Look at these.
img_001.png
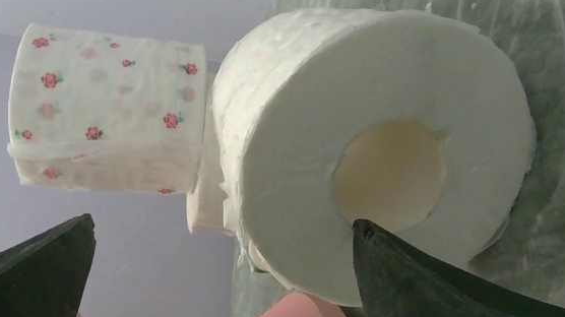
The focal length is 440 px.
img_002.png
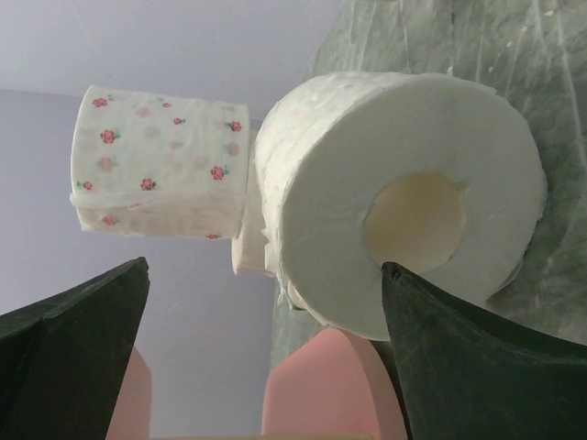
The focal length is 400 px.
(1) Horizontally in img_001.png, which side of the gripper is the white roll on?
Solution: Left
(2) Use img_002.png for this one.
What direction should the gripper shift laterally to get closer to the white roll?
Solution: Left
